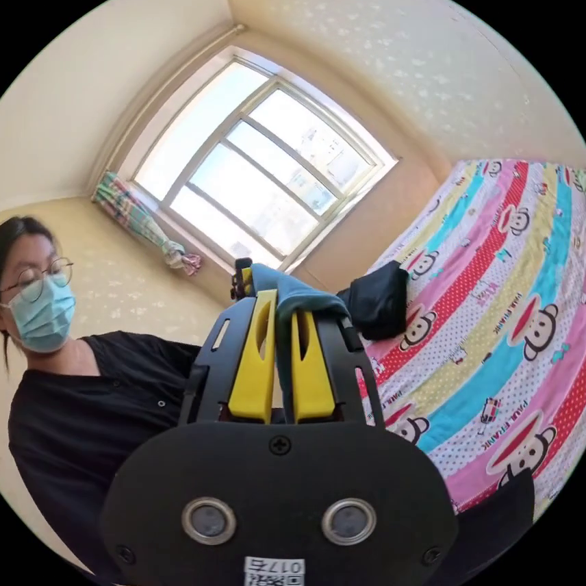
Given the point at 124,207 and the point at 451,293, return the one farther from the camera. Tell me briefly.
The point at 124,207 is farther.
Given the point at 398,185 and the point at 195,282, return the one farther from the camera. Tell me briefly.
The point at 195,282 is farther.
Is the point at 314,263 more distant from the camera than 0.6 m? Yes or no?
yes
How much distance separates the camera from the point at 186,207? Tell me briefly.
1.5 m or so.
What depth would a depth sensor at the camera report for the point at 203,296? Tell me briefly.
The depth is 1.6 m.
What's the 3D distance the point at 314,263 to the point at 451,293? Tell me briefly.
Roughly 1.1 m in a straight line.
